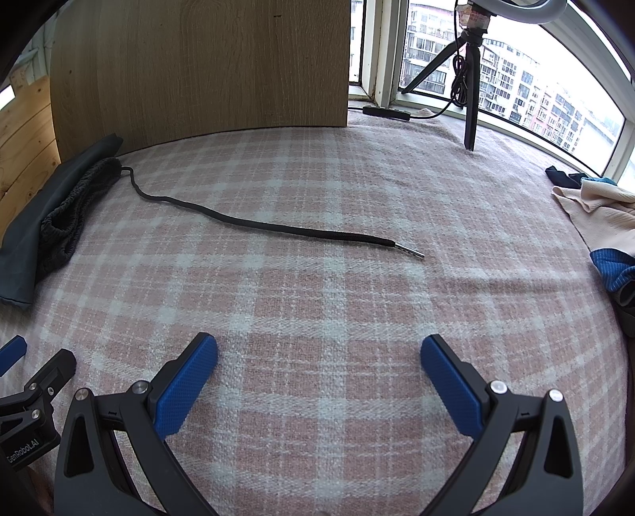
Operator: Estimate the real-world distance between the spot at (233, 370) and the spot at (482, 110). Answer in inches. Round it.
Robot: 23 in
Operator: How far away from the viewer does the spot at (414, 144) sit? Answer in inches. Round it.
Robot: 10 in
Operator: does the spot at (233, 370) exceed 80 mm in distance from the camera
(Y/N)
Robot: Y
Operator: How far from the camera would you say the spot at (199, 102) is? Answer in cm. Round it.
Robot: 23 cm
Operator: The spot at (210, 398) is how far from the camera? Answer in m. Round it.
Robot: 0.09 m
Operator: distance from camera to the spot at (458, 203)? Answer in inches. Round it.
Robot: 7 in
